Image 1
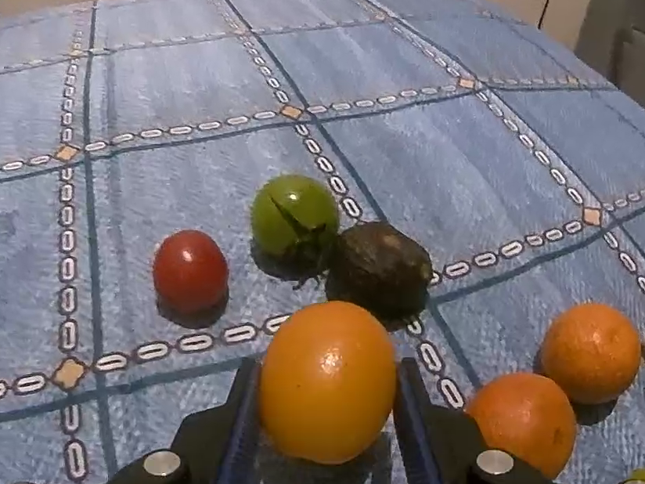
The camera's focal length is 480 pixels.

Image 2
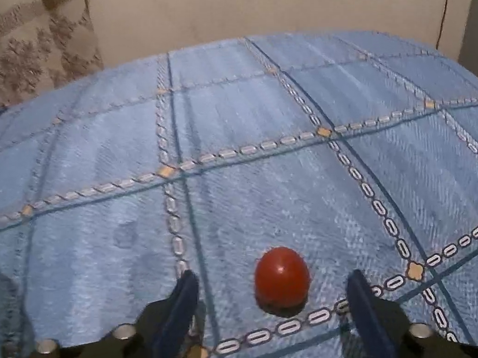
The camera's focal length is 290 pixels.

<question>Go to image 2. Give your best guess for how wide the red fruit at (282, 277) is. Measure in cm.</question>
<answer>2.6 cm.</answer>
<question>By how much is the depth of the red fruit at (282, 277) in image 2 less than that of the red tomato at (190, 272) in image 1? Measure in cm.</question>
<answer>3.4 cm.</answer>
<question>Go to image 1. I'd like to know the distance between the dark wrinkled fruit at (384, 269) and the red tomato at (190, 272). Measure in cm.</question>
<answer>6.7 cm.</answer>
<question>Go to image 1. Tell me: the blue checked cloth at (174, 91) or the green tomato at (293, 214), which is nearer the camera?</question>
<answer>The green tomato.</answer>
